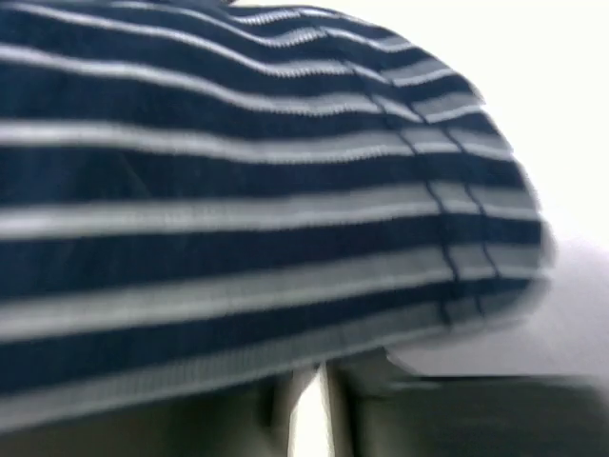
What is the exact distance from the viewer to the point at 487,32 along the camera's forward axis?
0.140 meters

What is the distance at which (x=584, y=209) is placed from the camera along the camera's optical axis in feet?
0.369

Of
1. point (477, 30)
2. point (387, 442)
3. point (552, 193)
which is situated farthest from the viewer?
point (477, 30)

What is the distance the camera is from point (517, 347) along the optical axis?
12.2cm

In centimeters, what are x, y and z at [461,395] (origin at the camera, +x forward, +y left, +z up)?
(3.3, -1.3, -1.4)

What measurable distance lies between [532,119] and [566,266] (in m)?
0.051

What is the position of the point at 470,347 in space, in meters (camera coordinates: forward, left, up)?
(0.132, -0.056, -0.040)

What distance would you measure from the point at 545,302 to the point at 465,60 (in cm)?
9.5

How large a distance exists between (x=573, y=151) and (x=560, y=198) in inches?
0.62

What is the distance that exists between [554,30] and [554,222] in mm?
65

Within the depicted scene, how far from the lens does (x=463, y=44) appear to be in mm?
147

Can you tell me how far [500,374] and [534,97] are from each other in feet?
0.312

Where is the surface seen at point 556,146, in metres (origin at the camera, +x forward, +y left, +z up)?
(0.121, -0.080, 0.029)

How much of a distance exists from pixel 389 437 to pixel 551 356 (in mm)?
92

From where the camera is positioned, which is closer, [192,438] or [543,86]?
[192,438]

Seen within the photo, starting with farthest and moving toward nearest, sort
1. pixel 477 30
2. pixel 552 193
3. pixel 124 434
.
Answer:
1. pixel 477 30
2. pixel 552 193
3. pixel 124 434

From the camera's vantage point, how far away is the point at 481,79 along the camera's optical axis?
0.140 metres

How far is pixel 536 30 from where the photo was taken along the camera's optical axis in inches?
5.05

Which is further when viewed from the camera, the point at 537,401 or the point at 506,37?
the point at 506,37

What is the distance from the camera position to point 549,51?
125 millimetres

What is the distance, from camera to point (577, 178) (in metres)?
0.115

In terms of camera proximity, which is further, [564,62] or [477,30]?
[477,30]

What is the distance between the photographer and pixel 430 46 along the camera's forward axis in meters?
0.157
